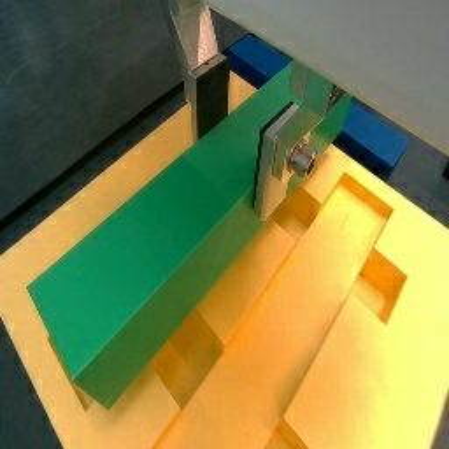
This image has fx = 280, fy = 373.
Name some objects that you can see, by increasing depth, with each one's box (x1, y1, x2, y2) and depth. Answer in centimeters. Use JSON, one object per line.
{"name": "blue block", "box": [335, 102, 409, 177], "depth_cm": 24.9}
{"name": "blue block", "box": [226, 35, 291, 88], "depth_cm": 30.6}

